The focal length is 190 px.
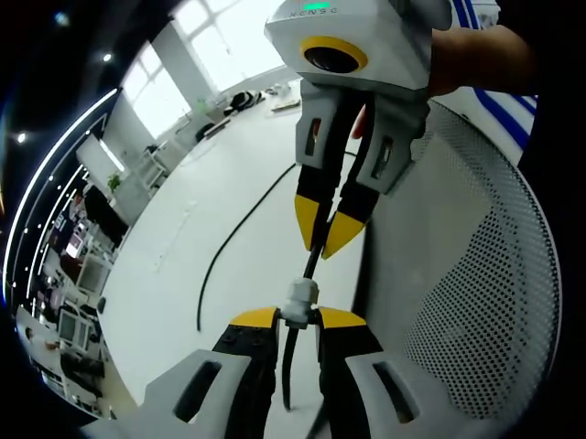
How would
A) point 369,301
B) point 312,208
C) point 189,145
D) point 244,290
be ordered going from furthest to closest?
1. point 189,145
2. point 244,290
3. point 369,301
4. point 312,208

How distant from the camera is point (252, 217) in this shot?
0.462 m

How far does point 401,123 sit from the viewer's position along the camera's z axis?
3.28 inches

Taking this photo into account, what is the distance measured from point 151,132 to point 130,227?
309.8 centimetres

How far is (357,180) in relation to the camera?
107 mm

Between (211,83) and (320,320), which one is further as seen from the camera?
(211,83)

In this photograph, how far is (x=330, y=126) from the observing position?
0.108 metres

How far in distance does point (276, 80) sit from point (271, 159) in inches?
78.25

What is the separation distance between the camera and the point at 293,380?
0.699ft

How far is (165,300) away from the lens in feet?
1.317

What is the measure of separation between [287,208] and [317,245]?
298 mm

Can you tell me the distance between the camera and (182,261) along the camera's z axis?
46.7 centimetres

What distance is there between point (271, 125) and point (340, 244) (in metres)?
0.836

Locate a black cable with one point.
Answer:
(315, 260)

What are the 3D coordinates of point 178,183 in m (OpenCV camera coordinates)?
(-0.616, -0.192, 0.864)

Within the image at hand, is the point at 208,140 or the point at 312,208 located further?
the point at 208,140

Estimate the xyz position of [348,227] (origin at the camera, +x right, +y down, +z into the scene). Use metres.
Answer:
(0.034, 0.005, 0.120)

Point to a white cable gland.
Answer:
(299, 301)

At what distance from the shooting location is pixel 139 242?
67.2cm
